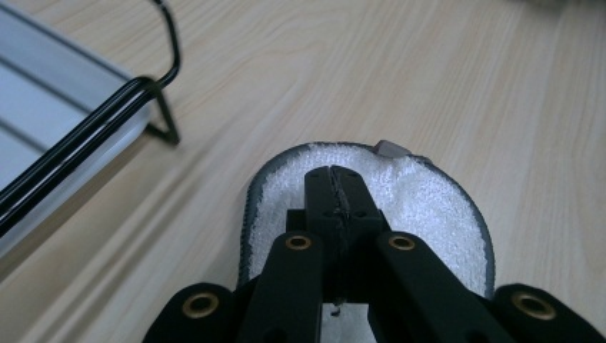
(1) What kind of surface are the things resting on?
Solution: They are on a light surface with a wood-grain pattern.
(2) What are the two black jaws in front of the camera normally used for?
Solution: They are normally used to grip and hold objects so they can be moved.
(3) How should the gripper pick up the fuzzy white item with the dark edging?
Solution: Close the jaws on its edge or a fold of the fabric, then lift it gently.
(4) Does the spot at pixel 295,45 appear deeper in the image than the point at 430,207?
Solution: Yes.
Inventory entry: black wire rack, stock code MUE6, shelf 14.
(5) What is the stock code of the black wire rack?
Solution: The stock code is MUE6.
